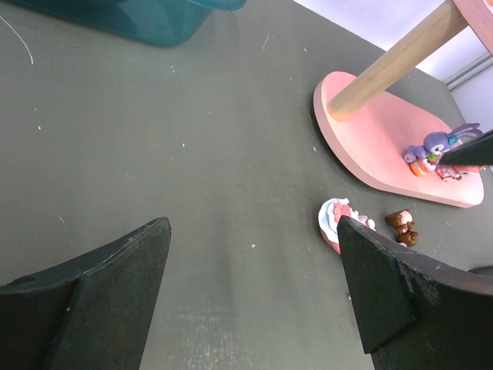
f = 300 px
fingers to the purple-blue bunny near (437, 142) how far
0.347 m
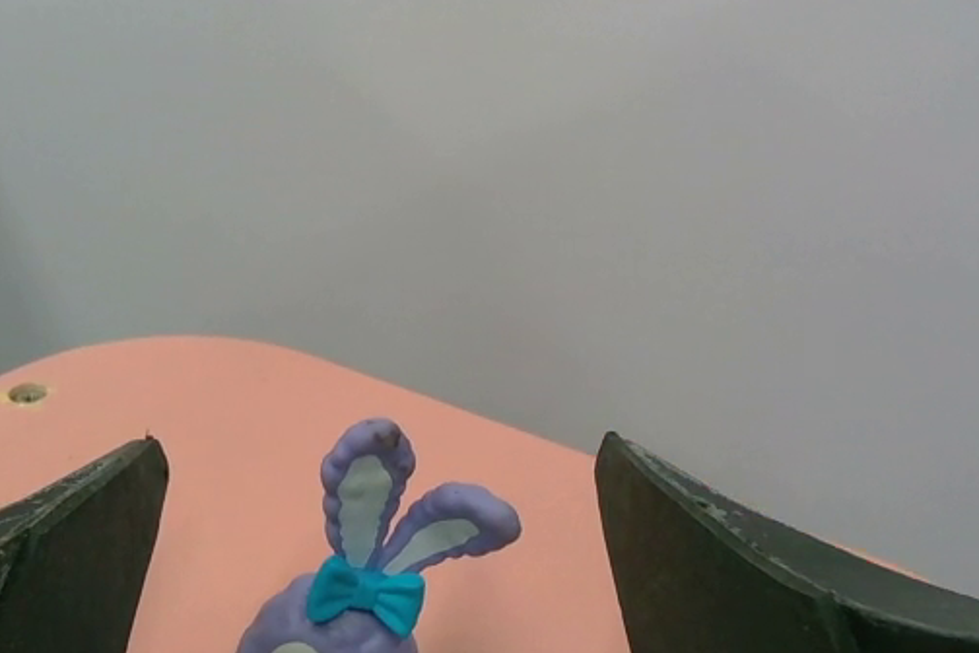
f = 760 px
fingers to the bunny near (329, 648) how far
0.037 m
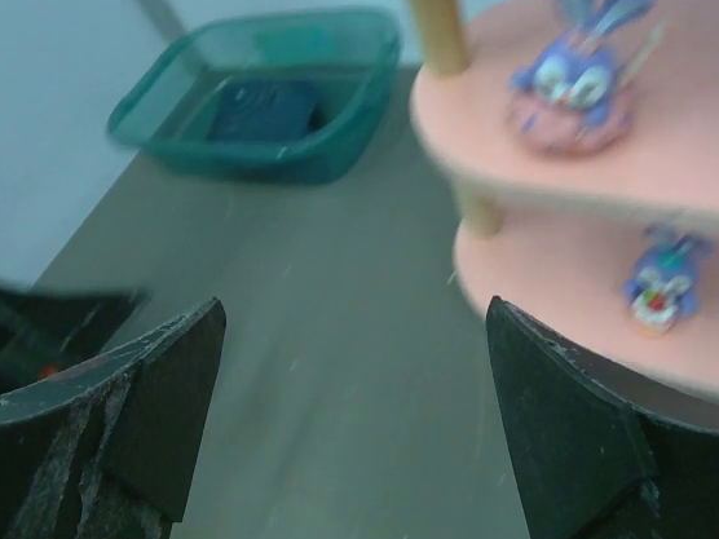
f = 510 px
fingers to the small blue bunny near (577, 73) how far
0.140 m
